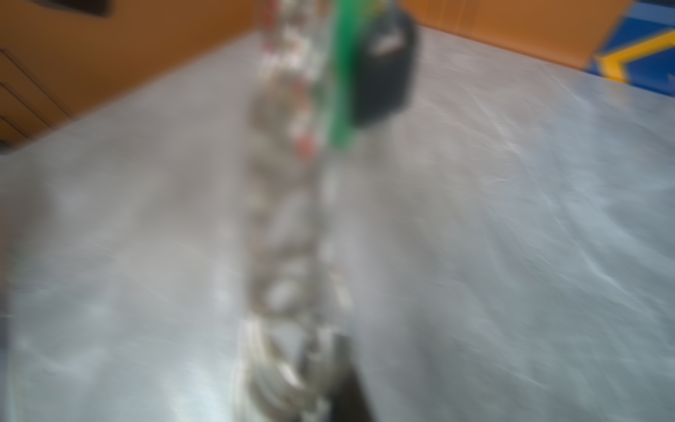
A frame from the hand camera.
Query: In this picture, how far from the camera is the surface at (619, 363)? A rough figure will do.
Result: ~19 cm
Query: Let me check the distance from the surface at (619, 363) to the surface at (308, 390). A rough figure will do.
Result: ~25 cm
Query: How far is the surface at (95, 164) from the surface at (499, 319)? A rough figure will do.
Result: ~51 cm
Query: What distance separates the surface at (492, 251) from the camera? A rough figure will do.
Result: ~24 cm
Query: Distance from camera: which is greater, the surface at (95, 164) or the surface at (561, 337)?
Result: the surface at (95, 164)
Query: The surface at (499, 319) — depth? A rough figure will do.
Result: ~21 cm
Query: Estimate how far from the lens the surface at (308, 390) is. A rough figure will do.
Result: ~7 cm
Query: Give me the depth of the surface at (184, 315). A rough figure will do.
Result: ~22 cm
